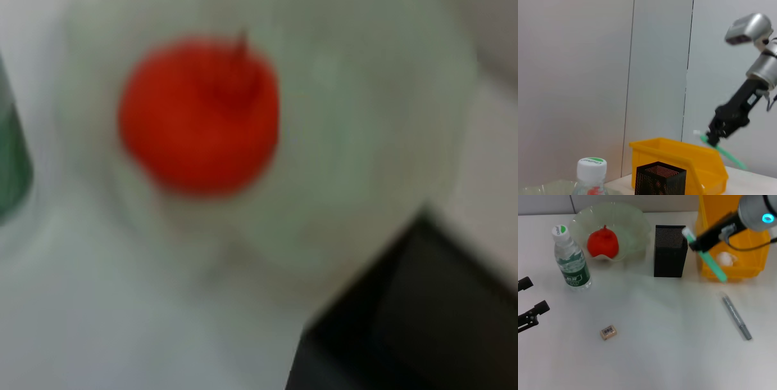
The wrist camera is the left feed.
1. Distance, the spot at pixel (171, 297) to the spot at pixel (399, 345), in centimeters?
12cm
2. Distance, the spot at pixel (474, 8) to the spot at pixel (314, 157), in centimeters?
13cm
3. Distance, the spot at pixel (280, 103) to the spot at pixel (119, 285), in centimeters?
15cm
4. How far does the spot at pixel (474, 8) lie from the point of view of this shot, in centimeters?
46cm
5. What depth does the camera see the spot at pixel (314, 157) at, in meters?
0.45m
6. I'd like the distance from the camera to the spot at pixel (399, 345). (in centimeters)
37cm
